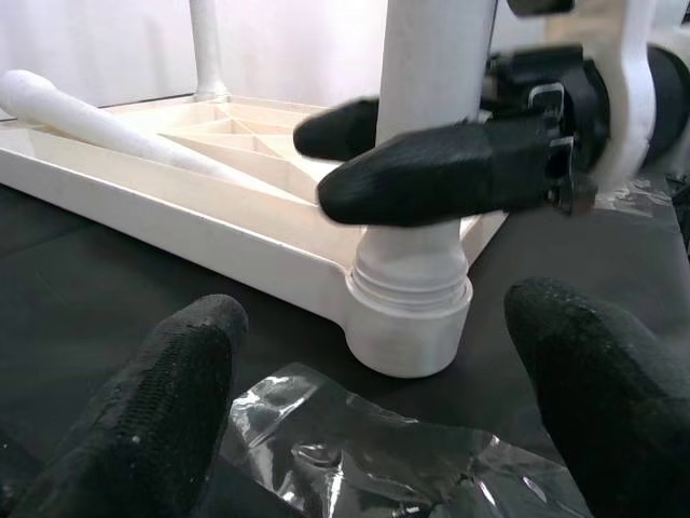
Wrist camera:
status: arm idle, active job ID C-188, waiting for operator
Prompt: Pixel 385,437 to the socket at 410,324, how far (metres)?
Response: 0.047 metres

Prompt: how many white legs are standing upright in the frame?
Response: Two white legs are standing upright.

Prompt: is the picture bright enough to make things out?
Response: Yes, it's well lit, with the pale background looking quite bright.

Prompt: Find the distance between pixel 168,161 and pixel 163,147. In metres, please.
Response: 0.016 metres

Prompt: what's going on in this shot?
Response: Black gripper fingers are around a white plastic frame with tubular legs, on a dark surface with some clear plastic wrap in front.

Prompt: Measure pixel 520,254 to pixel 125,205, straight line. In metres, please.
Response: 0.274 metres

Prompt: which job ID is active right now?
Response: The active job ID is C-188.

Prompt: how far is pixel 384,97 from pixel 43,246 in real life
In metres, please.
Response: 0.254 metres

